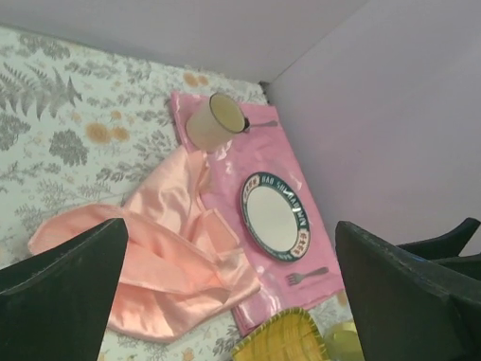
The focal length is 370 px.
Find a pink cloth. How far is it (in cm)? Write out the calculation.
Location: (187, 272)
Opposite edges: (119, 207), (187, 331)
Apparent size = sqrt((187 - 119)**2 + (331 - 207)**2) = 141 px
Real size ~ 19.7 cm
Depth = focal length * real size / apparent size = 370 * 19.7 / 141 = 51.7 cm
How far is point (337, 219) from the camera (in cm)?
90.8
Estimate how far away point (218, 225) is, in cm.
65.6
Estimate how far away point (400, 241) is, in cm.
80.9
